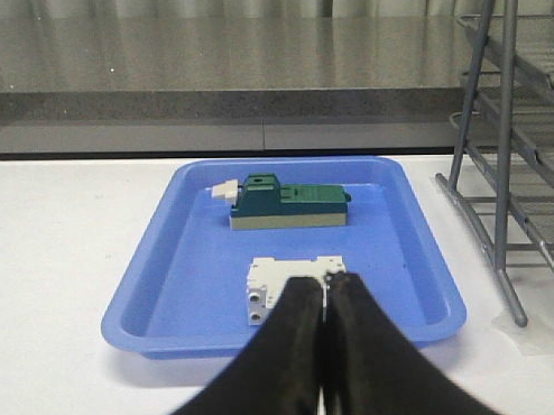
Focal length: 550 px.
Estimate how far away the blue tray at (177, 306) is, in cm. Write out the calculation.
Real span ~ 26.2 cm
Opposite edges: (131, 263), (436, 245)
Apparent span = sqrt((436 - 131)**2 + (263 - 245)**2) = 306 px
Distance from the camera = focal length * real span / apparent span = 550 * 26.2 / 306 = 47.1 cm
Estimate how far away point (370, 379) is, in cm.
7.6
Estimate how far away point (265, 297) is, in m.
0.415
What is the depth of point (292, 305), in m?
0.104
